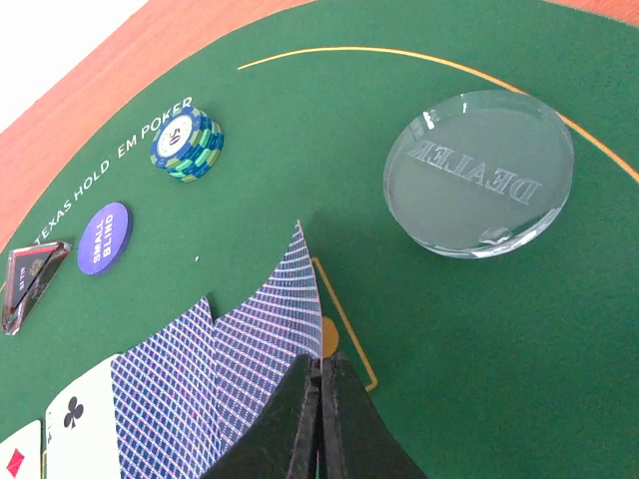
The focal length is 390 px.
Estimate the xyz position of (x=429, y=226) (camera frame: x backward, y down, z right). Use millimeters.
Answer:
(-131, -4, 37)

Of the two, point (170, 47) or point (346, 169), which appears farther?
point (170, 47)

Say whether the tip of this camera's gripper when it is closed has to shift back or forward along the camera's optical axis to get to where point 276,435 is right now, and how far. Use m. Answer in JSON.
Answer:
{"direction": "back", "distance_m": 0.038}

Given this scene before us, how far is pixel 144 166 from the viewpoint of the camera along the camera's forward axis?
0.251 meters

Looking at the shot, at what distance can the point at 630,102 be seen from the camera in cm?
12.0

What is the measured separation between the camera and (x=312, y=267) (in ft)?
0.490

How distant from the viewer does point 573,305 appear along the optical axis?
0.108 m

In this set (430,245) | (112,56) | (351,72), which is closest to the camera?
(430,245)

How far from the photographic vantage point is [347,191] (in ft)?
0.533

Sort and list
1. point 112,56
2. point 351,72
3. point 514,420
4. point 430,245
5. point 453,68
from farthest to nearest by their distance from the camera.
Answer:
point 112,56 → point 351,72 → point 453,68 → point 430,245 → point 514,420

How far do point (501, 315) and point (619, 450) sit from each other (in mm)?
40

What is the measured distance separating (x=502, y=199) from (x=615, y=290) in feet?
0.128

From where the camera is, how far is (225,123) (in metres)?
0.223

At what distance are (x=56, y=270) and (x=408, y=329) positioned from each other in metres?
0.241

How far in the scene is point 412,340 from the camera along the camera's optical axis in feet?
0.417

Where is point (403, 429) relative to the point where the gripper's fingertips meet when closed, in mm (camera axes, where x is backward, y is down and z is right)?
(-23, 26, 24)

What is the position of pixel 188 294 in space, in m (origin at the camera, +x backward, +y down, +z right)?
(-0.187, 0.027, -0.063)

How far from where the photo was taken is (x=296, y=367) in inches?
3.28

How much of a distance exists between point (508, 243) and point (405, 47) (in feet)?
0.349

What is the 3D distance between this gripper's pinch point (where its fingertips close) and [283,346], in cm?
5.3

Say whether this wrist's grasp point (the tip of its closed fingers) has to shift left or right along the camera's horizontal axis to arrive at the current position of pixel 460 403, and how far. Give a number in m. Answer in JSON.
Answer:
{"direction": "right", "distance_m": 0.040}

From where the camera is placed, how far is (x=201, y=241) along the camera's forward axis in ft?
0.644

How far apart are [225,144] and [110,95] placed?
177 millimetres

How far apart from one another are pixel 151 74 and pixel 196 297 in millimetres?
206

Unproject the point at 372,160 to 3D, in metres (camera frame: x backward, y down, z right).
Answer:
(-0.162, -0.032, 0.022)

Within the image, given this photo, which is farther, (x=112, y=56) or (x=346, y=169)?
(x=112, y=56)
